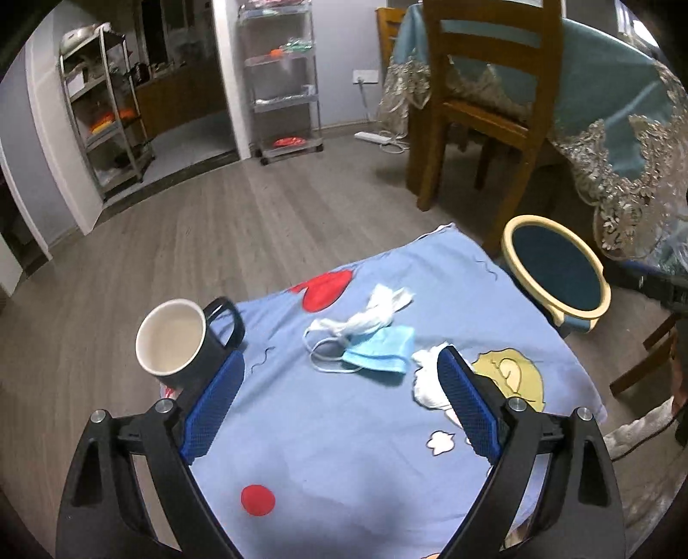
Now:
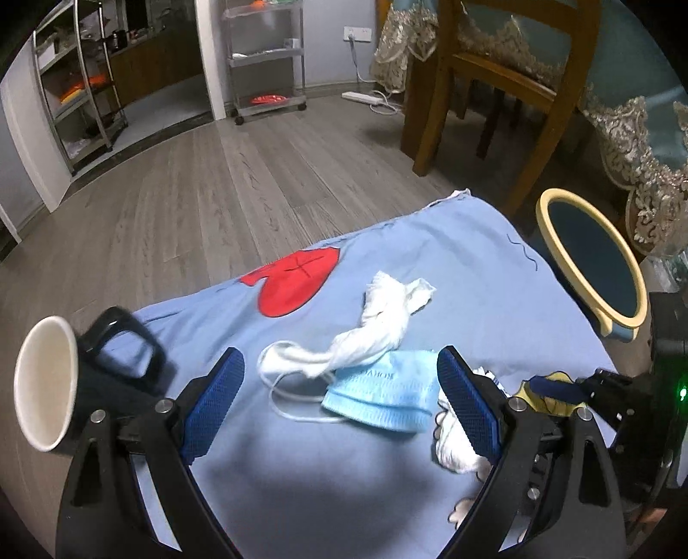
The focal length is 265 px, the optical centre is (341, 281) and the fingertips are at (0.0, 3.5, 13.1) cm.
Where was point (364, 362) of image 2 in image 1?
[366, 332]
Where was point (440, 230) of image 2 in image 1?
[421, 256]
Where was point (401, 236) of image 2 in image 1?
[394, 261]
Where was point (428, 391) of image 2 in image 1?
[404, 346]
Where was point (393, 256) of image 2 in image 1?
[387, 274]
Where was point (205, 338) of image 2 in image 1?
[267, 325]
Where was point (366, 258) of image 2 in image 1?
[369, 276]
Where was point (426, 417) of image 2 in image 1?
[403, 362]
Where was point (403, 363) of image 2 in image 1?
[390, 333]
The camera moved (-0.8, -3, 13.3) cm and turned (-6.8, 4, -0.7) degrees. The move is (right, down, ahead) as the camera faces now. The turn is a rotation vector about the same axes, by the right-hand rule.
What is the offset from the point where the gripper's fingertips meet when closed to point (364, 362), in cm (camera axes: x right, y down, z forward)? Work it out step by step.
Match in image 1: (366, 332)
Lens distortion: small
With the camera's turn undone = (366, 332) rotated by (6.8, -4, 0.7) degrees = (347, 300)
Shift in y = 300 - 362 = -62 px
Pixels from centre = 300 - 281 = 19 px
Depth = (focal length * move down - pixels from centre * move ahead) / shift = (265 * (-3) - 19 * 13.3) / (-62) = (-795 - 252.7) / (-62) = -1047.7 / (-62) = 16.9 cm
Right of the camera ≈ 1.6 cm
Down from the camera ≈ 5.3 cm
Offset = (right, down, depth) - fingertips = (1.6, 5.3, 16.9) - (0.0, 3.5, 13.1) = (1.6, 1.8, 3.8) cm
Would closing now pinch that exact spot? no
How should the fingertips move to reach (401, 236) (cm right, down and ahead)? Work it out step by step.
Match in image 1: (394, 261)
Lens distortion: small
With the camera's turn undone = (394, 261) rotated by (6.8, -4, 0.7) degrees = (376, 230)
Shift in x = 376 - 401 = -25 px
Pixels from centre = 376 - 341 = 35 px
Depth = (focal length * move right - pixels from centre * move ahead) / shift = (265 * (-0.8) - 35 * 13.3) / (-25) = (-212 - 465.5) / (-25) = -677.5 / (-25) = 27.1 cm
Right of the camera ≈ 6.4 cm
Down from the camera ≈ -4.8 cm
Offset = (right, down, depth) - fingertips = (6.4, -4.8, 27.1) - (0.0, 3.5, 13.1) = (6.4, -8.3, 14.0) cm
Would closing now pinch that exact spot? no
